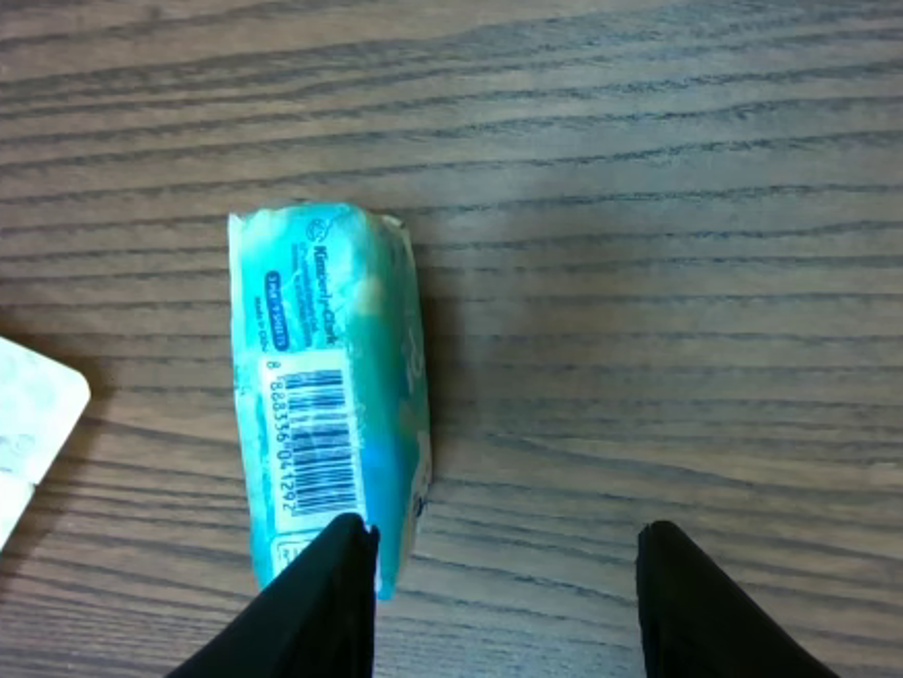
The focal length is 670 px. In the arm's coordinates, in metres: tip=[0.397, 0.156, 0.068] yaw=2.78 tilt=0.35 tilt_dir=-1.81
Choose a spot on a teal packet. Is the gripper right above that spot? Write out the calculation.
Teal packet: pixel (327, 300)
Going straight down, the gripper lands at: (540, 420)
Offset right in the image ~ -0.037 m
Offset up in the image ~ 0.034 m
Image right, in the arm's axes = (cos(yaw), sin(yaw)) = (cos(2.78), sin(2.78)) = (-0.935, 0.354)
Image up, in the arm's axes = (-sin(yaw), cos(yaw)) = (-0.354, -0.935)
Move = offset right * image right + offset up * image up = -0.037 * (-0.935, 0.354) + 0.034 * (-0.354, -0.935) = (0.023, -0.045) m
New position = tip + move = (0.397, 0.156) + (0.023, -0.045) = (0.420, 0.111) m
Distance to move = sqrt(0.023**2 + (-0.045)**2) = 0.051 m
Lined up (within 0.02 m)? 0.051 >= 0.02, so no
